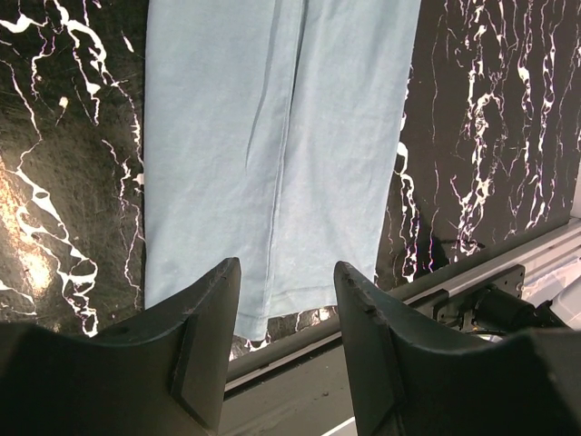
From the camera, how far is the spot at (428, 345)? 6.1 cm
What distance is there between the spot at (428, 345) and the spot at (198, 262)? 26.6 cm
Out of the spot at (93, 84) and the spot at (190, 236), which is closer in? the spot at (93, 84)
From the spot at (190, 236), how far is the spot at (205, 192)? 4.0 cm
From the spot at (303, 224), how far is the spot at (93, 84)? 20.6 cm
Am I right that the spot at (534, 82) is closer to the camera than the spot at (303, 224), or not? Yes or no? no
